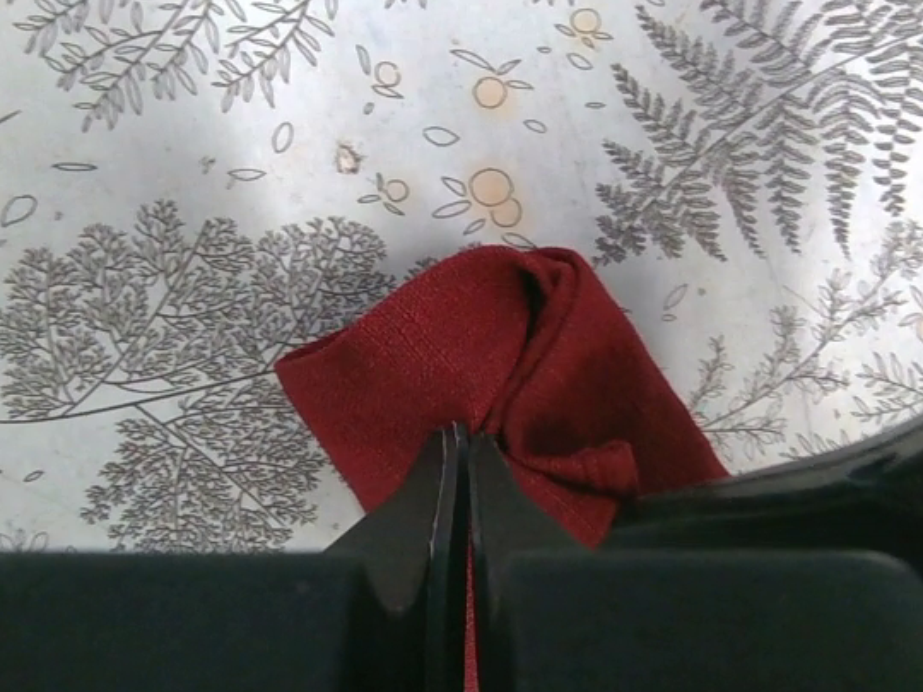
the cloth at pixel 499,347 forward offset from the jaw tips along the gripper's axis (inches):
0.9
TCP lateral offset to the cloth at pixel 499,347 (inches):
right 0.3
